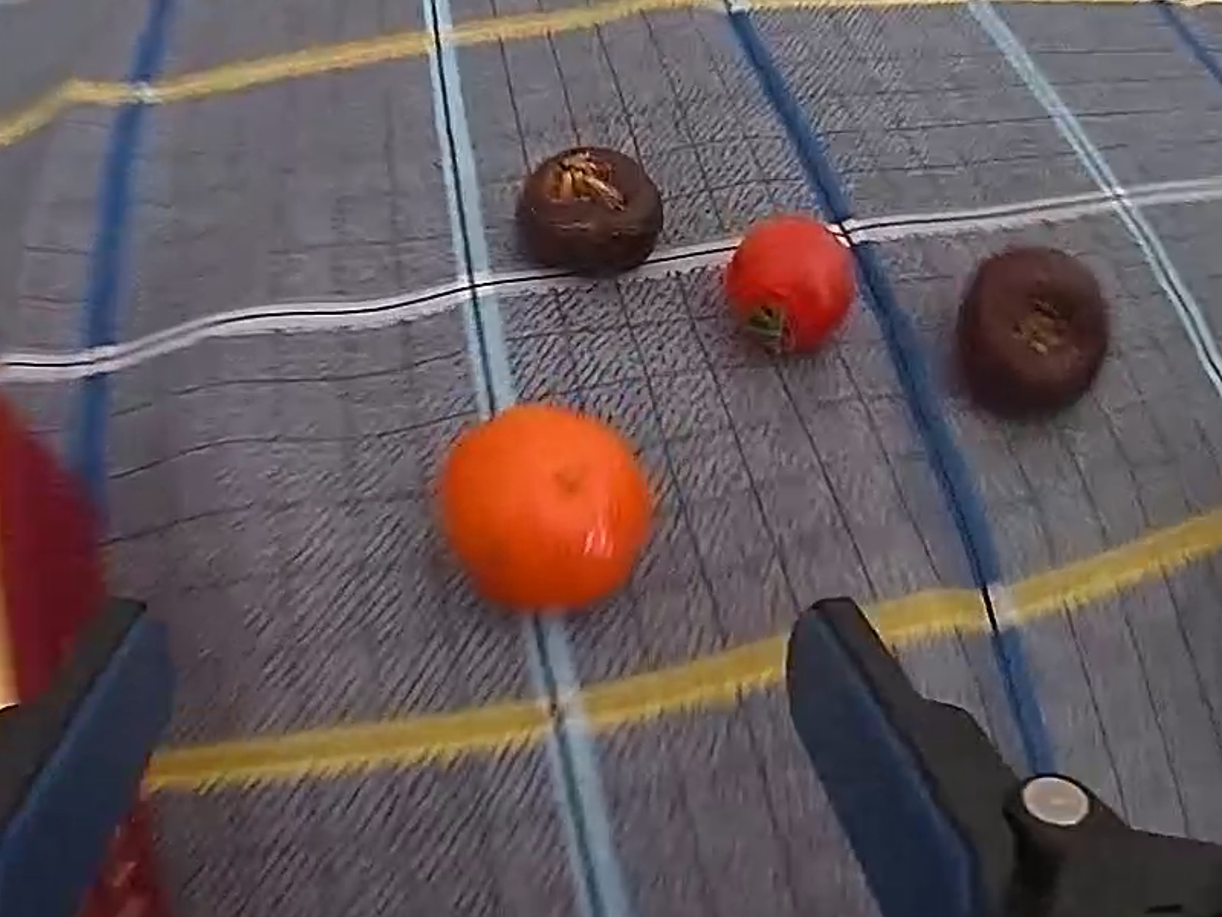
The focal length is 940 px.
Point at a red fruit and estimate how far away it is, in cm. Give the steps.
Position in the image: (790, 277)
Edge pixels: (745, 235), (836, 327)
Size in the image = √((836 − 745)² + (327 − 235)²) = 129 px
Physical size ≈ 3.1 cm
Depth = focal length × physical size ÷ size in the image = 940 × 3.1 ÷ 129 = 22.6 cm
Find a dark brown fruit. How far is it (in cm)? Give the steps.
Position in the image: (585, 214)
Edge pixels: (517, 210), (662, 210)
Size in the image = 662 − 517 = 145 px
Physical size ≈ 3.6 cm
Depth = focal length × physical size ÷ size in the image = 940 × 3.6 ÷ 145 = 23.3 cm
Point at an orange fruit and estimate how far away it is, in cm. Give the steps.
Position in the image: (544, 497)
Edge pixels: (505, 411), (586, 603)
Size in the image = √((586 − 505)² + (603 − 411)²) = 208 px
Physical size ≈ 4.0 cm
Depth = focal length × physical size ÷ size in the image = 940 × 4.0 ÷ 208 = 18.1 cm
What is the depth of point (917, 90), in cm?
27.8
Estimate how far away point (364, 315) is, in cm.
23.9
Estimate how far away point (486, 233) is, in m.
0.252
